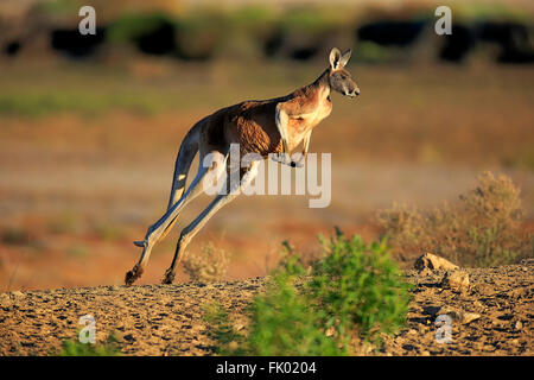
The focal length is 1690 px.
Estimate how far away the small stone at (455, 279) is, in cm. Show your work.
Edges: (441, 281), (470, 281)
Physical span ≈ 26.2 cm
Span in pixels = 470 - 441 = 29 px
Distance from the camera = focal length · physical span / span in pixels = 1690 · 26.2 / 29 = 1526.8 cm
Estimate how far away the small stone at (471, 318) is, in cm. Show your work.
Edges: (462, 316), (480, 316)
Physical span ≈ 15.0 cm
Span in pixels = 480 - 462 = 18 px
Distance from the camera = focal length · physical span / span in pixels = 1690 · 15.0 / 18 = 1408.3 cm
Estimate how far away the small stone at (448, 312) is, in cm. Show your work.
Edges: (437, 311), (462, 316)
Physical span ≈ 20.7 cm
Span in pixels = √((462 - 437)² + (316 - 311)²) = 25 px
Distance from the camera = focal length · physical span / span in pixels = 1690 · 20.7 / 25 = 1399.3 cm
